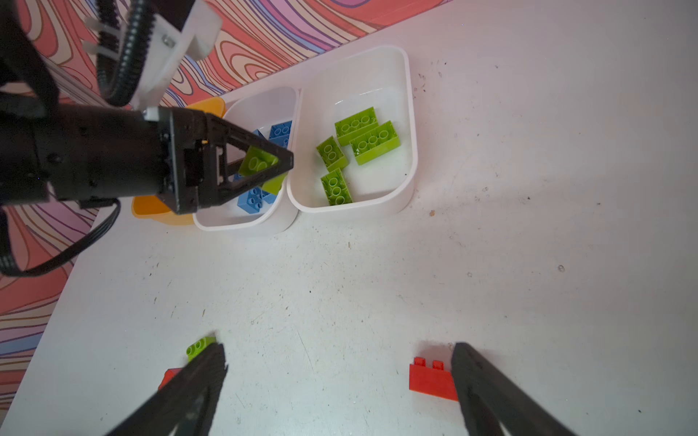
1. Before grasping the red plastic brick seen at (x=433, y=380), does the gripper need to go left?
No
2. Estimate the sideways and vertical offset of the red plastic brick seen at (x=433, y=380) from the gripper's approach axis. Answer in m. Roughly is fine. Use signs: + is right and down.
0.09, 0.13
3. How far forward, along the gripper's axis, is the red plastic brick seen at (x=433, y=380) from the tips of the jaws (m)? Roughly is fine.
0.07
